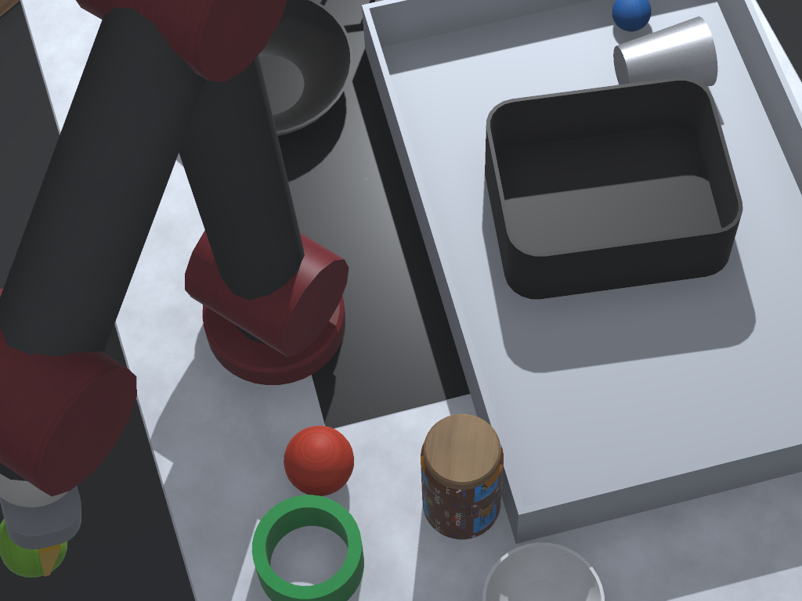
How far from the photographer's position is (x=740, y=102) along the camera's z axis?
1.816 metres

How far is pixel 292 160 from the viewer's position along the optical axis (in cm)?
180.0

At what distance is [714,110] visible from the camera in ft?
5.601

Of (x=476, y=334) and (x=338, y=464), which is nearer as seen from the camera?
(x=338, y=464)

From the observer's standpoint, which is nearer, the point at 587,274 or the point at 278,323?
the point at 278,323

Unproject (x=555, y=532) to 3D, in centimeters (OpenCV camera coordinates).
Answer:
(14.6, 21.8, 158.8)

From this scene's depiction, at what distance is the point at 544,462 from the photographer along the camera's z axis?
162.3 centimetres

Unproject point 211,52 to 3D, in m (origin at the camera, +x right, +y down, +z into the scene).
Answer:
(-0.131, -0.172, 1.165)

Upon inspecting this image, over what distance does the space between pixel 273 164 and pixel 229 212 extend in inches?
2.39

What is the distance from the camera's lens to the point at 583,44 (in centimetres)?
185.9

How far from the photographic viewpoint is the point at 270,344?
1601 mm

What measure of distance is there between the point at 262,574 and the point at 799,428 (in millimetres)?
535

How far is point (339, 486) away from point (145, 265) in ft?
1.100

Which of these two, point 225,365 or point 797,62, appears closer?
point 225,365

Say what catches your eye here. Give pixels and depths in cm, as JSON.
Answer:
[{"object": "cup", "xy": [669, 55], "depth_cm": 176.7}, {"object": "jar", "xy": [461, 476], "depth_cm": 147.7}]

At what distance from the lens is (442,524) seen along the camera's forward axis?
1565mm

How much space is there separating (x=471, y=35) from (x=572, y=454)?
511 mm

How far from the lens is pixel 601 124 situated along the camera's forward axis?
5.831 feet
